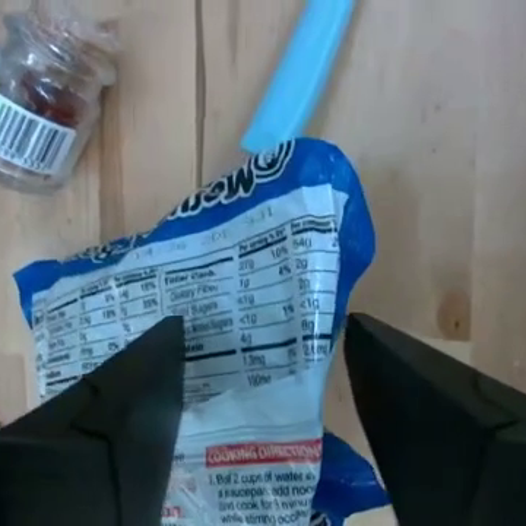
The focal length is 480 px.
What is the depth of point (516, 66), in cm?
12.5
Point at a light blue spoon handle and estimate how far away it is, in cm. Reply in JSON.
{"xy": [298, 73], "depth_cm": 13.7}
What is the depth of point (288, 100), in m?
0.137
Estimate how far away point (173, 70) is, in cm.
16.9
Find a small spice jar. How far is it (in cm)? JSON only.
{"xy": [35, 101], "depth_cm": 15.2}
